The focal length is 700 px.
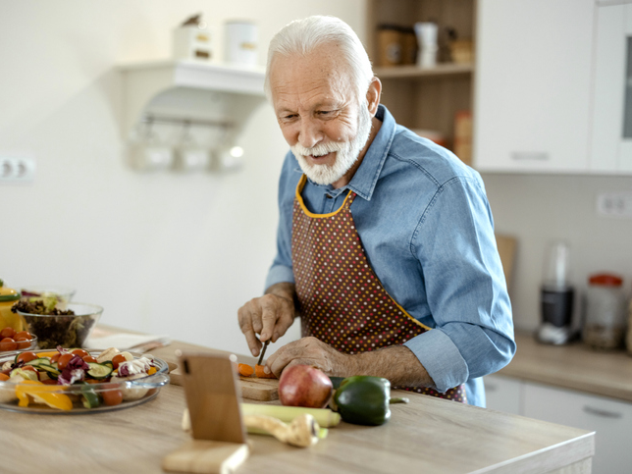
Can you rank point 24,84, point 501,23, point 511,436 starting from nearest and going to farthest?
point 511,436
point 24,84
point 501,23

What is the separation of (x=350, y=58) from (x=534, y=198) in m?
1.63

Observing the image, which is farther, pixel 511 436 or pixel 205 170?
pixel 205 170

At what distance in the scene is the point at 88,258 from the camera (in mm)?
2169

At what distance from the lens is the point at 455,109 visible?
2954 mm

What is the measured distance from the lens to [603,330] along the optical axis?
7.96 ft

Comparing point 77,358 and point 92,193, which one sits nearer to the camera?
point 77,358

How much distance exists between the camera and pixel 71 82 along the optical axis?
81.9 inches

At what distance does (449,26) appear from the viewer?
2.95 m

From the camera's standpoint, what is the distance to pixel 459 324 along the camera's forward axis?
1206mm

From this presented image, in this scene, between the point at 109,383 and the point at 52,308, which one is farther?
the point at 52,308

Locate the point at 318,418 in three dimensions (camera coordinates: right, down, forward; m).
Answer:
(0.00, 0.25, 0.96)

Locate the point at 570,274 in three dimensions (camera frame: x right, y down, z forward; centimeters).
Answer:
(95, 14, 264)

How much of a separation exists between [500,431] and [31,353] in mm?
759

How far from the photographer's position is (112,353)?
46.3 inches

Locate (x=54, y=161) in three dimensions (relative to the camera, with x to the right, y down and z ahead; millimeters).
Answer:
(-765, -221, 2057)

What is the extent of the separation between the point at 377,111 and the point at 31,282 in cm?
116

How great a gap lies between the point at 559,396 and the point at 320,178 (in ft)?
4.03

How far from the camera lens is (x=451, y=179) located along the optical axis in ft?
4.20

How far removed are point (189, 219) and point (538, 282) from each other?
135 centimetres

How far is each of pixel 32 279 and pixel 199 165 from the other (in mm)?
659

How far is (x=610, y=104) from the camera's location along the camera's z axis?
7.24 ft

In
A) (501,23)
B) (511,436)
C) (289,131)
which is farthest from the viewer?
(501,23)
